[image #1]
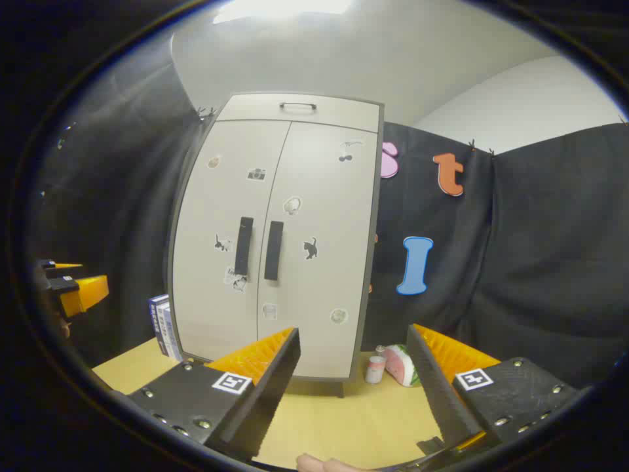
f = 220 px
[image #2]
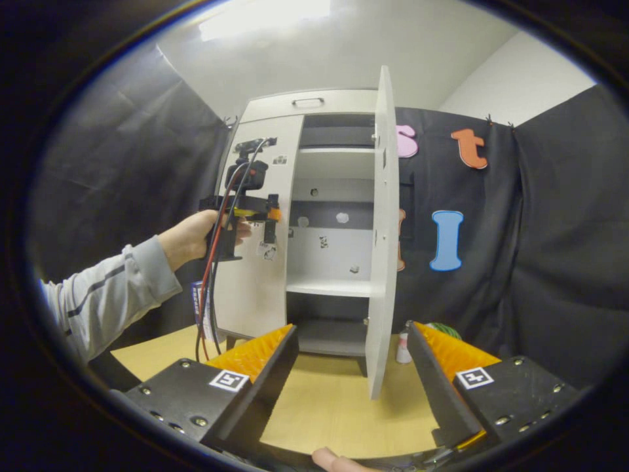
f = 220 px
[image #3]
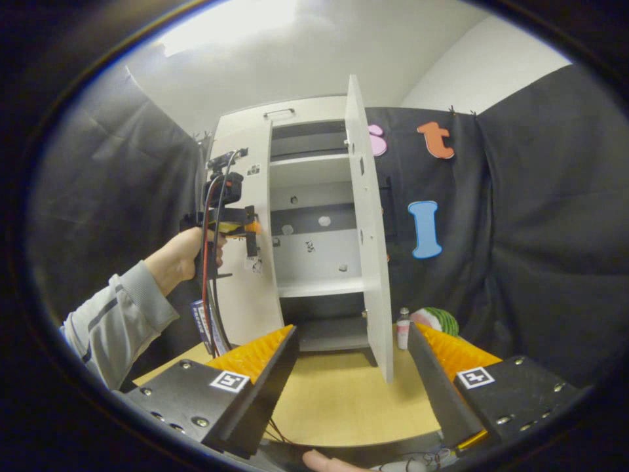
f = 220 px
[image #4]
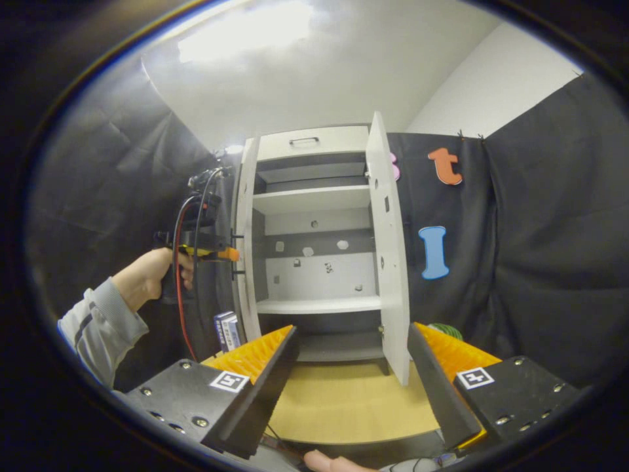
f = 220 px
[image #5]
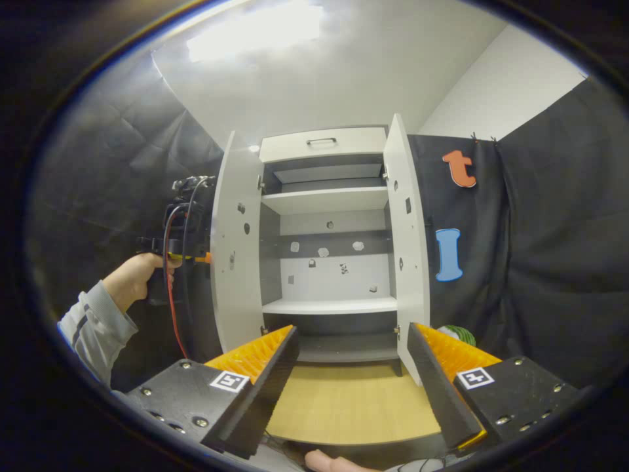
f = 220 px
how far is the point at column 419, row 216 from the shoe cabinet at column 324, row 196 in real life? approx. 17.1 in
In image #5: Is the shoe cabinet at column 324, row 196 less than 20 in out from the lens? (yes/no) no
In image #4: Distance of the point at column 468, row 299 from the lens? approx. 35.7 in
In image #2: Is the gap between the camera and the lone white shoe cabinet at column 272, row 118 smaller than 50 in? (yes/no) yes
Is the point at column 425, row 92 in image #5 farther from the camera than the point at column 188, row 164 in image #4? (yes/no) yes
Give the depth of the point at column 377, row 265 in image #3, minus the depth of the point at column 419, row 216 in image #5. -2.2 in
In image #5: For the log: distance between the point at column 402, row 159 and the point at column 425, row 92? approx. 81.1 in
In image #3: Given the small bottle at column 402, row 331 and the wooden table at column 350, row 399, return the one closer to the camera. the wooden table
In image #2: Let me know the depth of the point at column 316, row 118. approx. 25.2 in
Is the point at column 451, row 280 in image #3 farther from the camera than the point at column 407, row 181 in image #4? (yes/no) no
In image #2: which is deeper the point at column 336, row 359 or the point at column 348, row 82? the point at column 348, row 82
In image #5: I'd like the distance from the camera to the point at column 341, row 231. approx. 39.9 in
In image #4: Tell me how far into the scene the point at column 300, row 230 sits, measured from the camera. approx. 41.1 in
